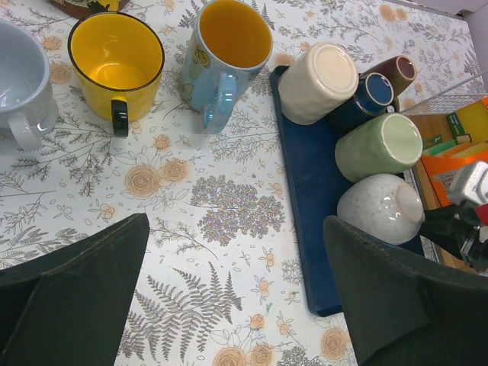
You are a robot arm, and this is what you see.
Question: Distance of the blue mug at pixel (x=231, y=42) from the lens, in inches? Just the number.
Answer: 13.5

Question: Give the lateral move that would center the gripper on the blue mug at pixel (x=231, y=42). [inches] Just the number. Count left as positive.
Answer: 0.3

